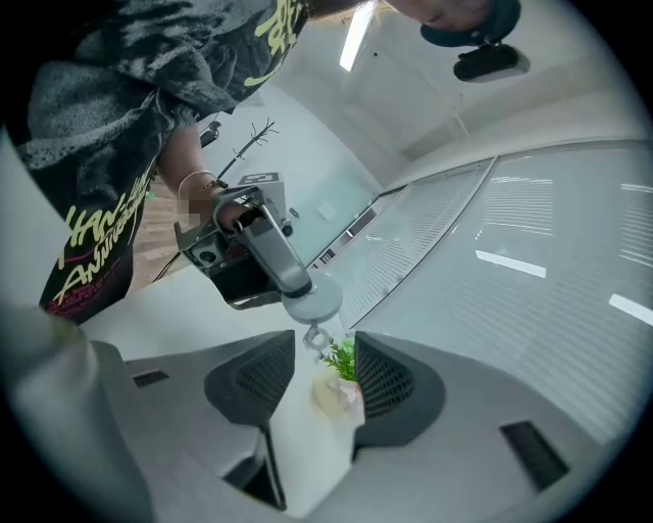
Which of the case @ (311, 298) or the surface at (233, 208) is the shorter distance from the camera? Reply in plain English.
The case @ (311, 298) is nearer.

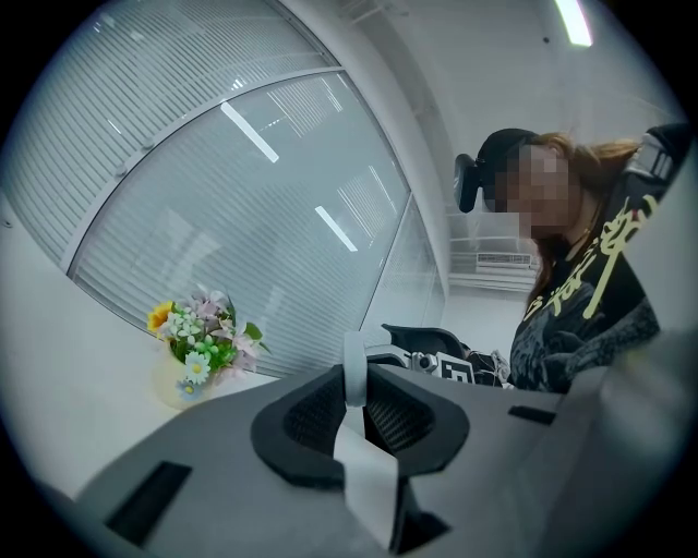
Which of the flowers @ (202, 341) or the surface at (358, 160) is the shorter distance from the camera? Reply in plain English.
The flowers @ (202, 341) is nearer.

